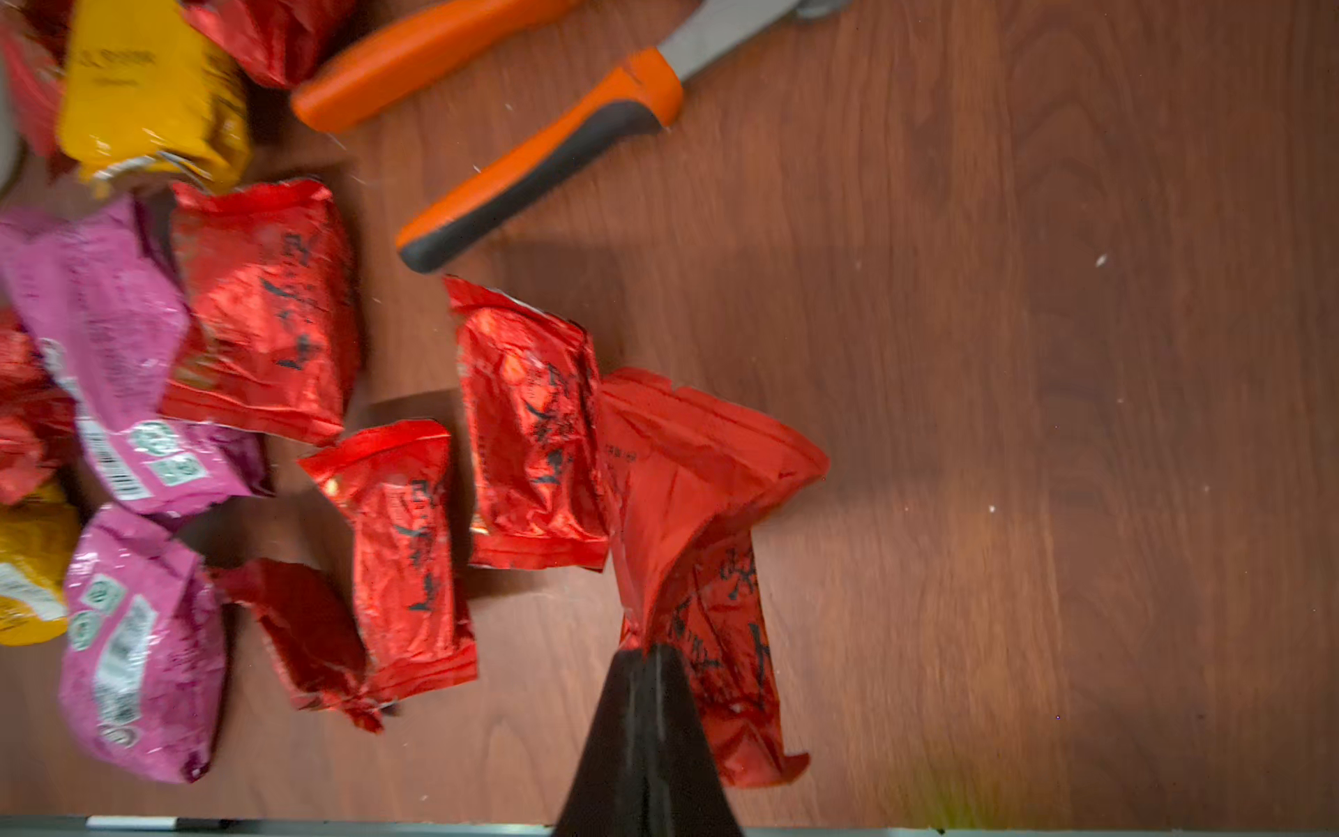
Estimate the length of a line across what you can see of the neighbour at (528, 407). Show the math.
Actual span ≈ 8.6 cm
Opposite edges: (519, 303), (544, 568)
Apparent span = √((544 − 519)² + (568 − 303)²) = 266 px
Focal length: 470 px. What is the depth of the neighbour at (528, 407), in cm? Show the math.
Depth = focal length × actual span / apparent span = 470 × 8.6 / 266 = 15.2 cm
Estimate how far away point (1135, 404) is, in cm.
14.2
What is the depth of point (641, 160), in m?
0.161
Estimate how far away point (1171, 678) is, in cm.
14.9
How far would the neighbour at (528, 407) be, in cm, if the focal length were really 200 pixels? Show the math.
Depth = focal length × actual span / apparent span = 200 × 8.6 / 266 = 6.5 cm
